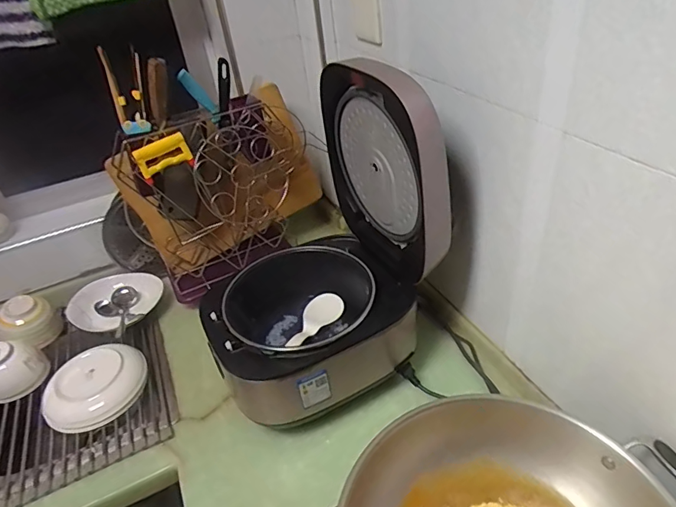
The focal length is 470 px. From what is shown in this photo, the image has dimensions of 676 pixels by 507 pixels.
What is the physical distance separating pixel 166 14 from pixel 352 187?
2.259 feet

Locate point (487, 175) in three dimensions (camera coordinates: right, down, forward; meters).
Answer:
(0.213, -0.110, 0.672)

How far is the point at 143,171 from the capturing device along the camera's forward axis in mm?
804

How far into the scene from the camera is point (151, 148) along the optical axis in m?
0.811

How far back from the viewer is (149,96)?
795 mm

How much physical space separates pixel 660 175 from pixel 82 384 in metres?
0.893

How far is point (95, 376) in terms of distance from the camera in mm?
840

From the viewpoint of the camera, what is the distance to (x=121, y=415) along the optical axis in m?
0.825

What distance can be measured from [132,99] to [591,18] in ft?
2.293

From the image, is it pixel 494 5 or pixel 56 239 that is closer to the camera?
pixel 494 5

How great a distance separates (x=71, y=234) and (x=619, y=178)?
41.97 inches

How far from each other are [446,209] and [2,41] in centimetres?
89.0

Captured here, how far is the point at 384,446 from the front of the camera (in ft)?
1.793

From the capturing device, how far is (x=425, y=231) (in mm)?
640

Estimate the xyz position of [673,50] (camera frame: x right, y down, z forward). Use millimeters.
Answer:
(272, -164, 382)

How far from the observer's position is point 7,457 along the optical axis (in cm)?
80.0

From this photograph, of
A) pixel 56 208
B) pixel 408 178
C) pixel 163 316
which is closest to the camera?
pixel 408 178

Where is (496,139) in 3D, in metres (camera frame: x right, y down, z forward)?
(0.206, -0.148, 0.612)

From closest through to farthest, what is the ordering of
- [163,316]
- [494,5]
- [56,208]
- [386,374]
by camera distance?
[494,5]
[386,374]
[163,316]
[56,208]

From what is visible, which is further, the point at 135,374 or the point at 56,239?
the point at 56,239

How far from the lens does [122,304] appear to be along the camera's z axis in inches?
40.33

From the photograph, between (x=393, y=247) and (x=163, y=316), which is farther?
(x=163, y=316)

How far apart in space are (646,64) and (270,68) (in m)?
0.841
